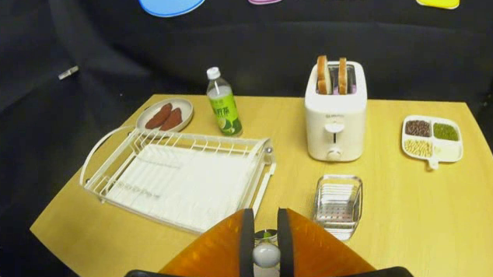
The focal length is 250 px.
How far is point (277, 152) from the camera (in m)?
0.57
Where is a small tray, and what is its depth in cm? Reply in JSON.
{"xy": [443, 151], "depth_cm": 45.2}
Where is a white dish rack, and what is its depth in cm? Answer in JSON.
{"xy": [180, 177], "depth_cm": 53.5}
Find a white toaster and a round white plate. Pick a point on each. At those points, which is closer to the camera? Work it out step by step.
White toaster: at (336, 110), depth ≈ 43.4 cm
Round white plate: at (180, 103), depth ≈ 79.7 cm
Depths: 43.4 < 79.7
Closer to the camera: white toaster
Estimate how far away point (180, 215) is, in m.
0.44
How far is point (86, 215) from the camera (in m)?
0.45
